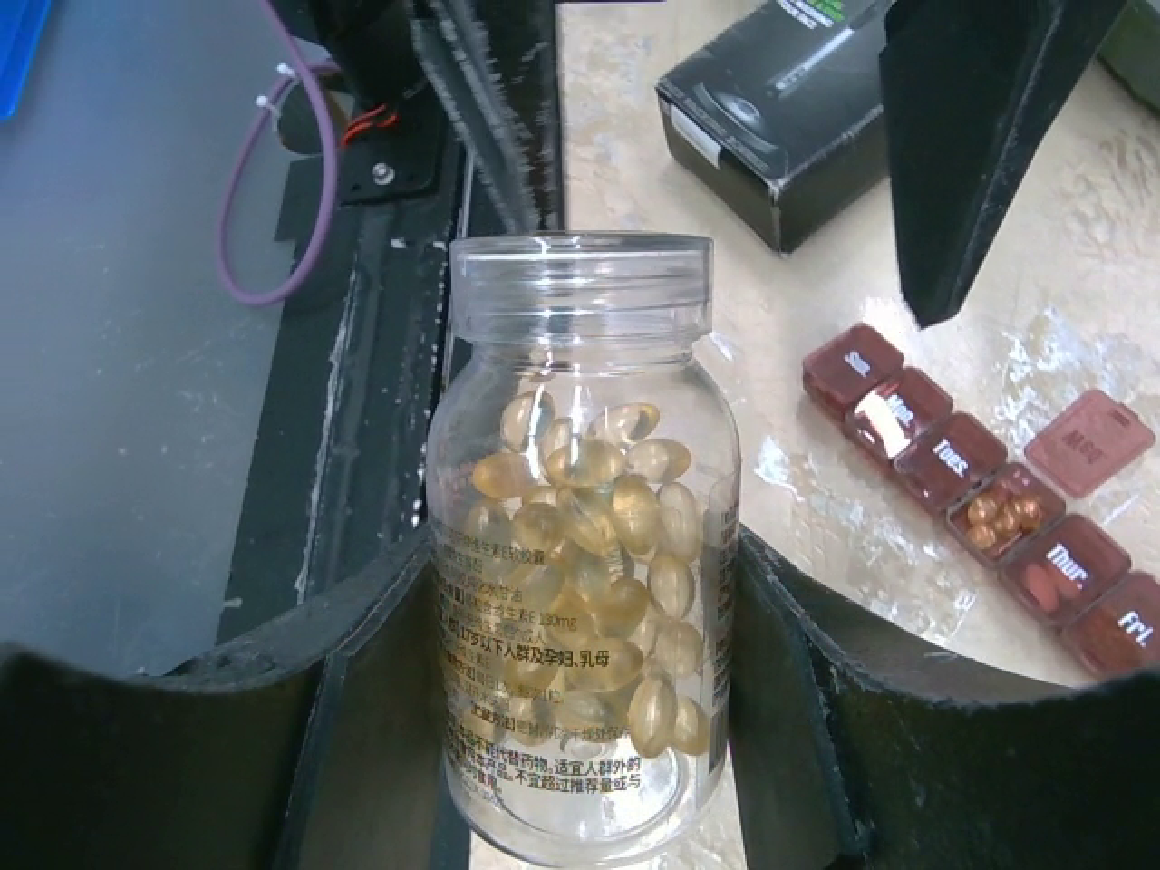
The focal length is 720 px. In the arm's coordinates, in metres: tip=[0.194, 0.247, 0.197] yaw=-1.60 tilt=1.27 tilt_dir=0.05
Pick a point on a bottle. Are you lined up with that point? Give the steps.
Bottle: at (586, 457)
Spot straight below the gripper: (587, 531)
Offset right in the picture ≈ 0.014 m
Offset up in the picture ≈ -0.005 m, after correcting for the viewing angle (in raw pixels, the point is above the landing spot)
Picture right, in the arm's axes = (cos(yaw), sin(yaw)) = (cos(-1.60), sin(-1.60)) = (-0.029, -1.000)
Picture up, in the arm's axes = (-sin(yaw), cos(yaw)) = (1.000, -0.029)
Move = offset right * picture right + offset up * picture up = 0.014 * (-0.029, -1.000) + (-0.005) * (1.000, -0.029) = (-0.005, -0.014) m
New position = tip + move = (0.194, 0.247) + (-0.005, -0.014) = (0.189, 0.233) m
Length of the move = sqrt((-0.005)^2 + (-0.014)^2) = 0.015 m
Lined up (within 0.02 m)? 0.015 < 0.02, so yes
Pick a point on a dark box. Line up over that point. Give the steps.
Dark box: at (771, 113)
Spot straight below the gripper: (587, 531)
Offset right in the picture ≈ 0.054 m
Offset up in the picture ≈ 0.233 m
Picture right, in the arm's axes = (cos(yaw), sin(yaw)) = (cos(-1.60), sin(-1.60)) = (-0.029, -1.000)
Picture up, in the arm's axes = (-sin(yaw), cos(yaw)) = (1.000, -0.029)
Move = offset right * picture right + offset up * picture up = 0.054 * (-0.029, -1.000) + 0.233 * (1.000, -0.029) = (0.231, -0.061) m
New position = tip + move = (0.194, 0.247) + (0.231, -0.061) = (0.425, 0.186) m
Length of the move = sqrt(0.231^2 + (-0.061)^2) = 0.239 m
Lined up before the move (within 0.02 m)? 0.239 >= 0.02, so no
